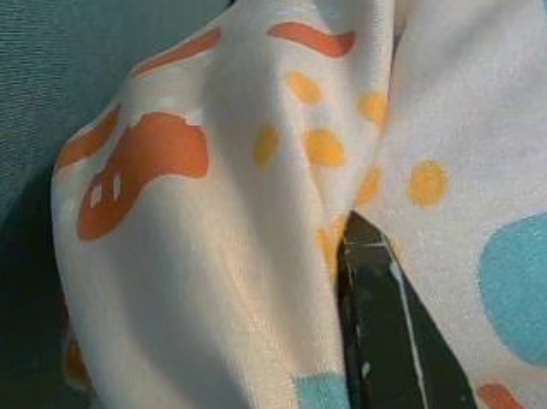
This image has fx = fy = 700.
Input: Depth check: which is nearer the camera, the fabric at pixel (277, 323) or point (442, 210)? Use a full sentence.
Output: Of the fabric at pixel (277, 323) and point (442, 210), the one in front from the camera's view is the fabric at pixel (277, 323).
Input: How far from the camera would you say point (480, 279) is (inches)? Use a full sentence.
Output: Looking through the camera, point (480, 279) is about 4.4 inches away.
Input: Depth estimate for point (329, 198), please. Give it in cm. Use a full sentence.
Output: Measured from the camera, point (329, 198) is 9.9 centimeters away.
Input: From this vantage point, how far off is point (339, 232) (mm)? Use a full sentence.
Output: Seen from the camera, point (339, 232) lies at a depth of 97 millimeters.
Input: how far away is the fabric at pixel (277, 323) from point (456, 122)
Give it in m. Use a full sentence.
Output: The segment joining point (456, 122) and the fabric at pixel (277, 323) has a length of 0.060 meters.
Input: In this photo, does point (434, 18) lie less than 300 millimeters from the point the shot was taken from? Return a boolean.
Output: True
